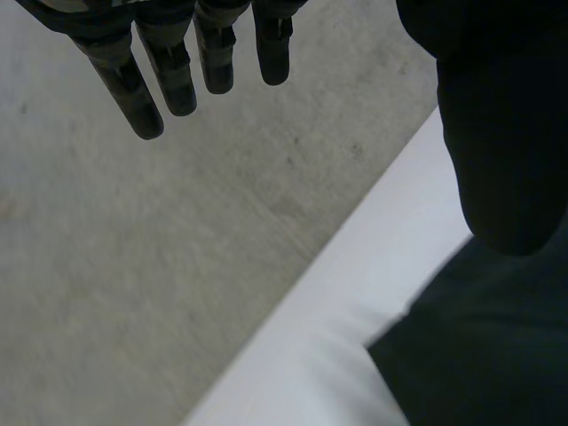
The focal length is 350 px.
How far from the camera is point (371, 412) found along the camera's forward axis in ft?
0.92

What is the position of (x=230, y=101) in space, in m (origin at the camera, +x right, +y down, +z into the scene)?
(-0.093, -0.194, 0.591)

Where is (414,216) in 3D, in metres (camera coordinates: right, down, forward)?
(0.171, 0.000, 0.460)

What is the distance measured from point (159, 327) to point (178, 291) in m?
0.06

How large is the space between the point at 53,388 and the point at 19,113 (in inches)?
15.58

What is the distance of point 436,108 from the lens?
728 millimetres

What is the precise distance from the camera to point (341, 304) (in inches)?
17.35

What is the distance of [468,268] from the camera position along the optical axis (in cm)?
31.1

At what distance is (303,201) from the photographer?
62.6 cm

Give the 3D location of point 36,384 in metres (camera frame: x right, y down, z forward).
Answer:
(-0.349, 0.238, 0.486)

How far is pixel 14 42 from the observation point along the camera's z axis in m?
0.49

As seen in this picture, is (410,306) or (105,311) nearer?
(410,306)

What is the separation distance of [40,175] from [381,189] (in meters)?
0.54

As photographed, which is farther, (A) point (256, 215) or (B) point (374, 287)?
(A) point (256, 215)

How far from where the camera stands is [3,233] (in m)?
0.48

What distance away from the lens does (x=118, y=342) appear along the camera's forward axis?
521mm

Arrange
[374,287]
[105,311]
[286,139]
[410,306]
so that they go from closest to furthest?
[410,306] < [374,287] < [105,311] < [286,139]

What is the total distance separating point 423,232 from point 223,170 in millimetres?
330

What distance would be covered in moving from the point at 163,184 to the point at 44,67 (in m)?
0.23

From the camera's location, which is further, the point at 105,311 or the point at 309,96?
the point at 309,96

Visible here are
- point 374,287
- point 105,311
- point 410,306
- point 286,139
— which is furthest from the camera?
point 286,139

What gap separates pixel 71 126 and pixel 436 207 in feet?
1.73

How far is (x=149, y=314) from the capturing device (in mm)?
537
